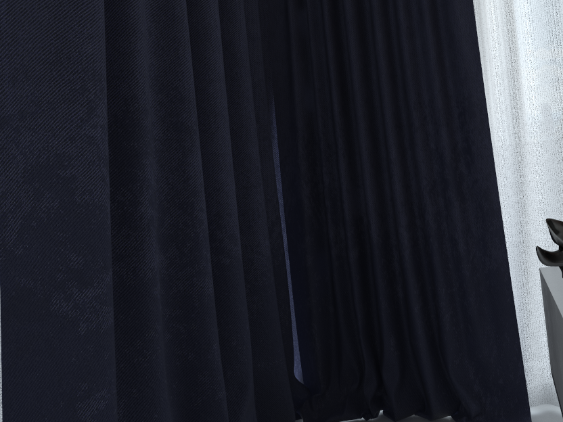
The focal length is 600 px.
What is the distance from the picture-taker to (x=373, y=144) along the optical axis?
1.88 meters

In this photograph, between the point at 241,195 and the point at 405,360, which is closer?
the point at 241,195

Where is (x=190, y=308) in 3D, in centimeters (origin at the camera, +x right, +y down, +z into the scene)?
(-20, 21, 134)

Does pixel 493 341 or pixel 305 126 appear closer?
pixel 493 341

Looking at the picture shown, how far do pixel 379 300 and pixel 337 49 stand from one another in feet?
2.65

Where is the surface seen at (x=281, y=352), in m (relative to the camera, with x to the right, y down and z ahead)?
(0.00, 0.40, 1.75)

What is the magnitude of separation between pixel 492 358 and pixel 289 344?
610 mm

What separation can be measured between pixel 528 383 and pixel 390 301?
465mm

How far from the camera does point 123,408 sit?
3.93 ft

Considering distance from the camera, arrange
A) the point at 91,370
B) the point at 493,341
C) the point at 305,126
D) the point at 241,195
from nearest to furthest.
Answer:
the point at 91,370 < the point at 241,195 < the point at 493,341 < the point at 305,126

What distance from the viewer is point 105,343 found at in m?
1.05

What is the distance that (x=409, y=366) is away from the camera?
190 centimetres

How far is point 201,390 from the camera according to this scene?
4.47 ft

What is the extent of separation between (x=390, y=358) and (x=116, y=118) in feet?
3.66

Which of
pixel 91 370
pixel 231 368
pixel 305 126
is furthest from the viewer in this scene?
pixel 305 126

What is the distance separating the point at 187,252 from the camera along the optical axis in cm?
134

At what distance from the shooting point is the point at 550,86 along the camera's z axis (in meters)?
1.76

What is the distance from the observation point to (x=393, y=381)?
6.03 ft

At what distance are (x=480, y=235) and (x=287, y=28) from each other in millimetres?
907

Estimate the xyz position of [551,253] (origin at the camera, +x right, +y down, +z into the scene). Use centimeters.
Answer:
(27, 4, 61)

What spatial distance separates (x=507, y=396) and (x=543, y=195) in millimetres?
610

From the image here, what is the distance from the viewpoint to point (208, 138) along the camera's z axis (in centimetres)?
149
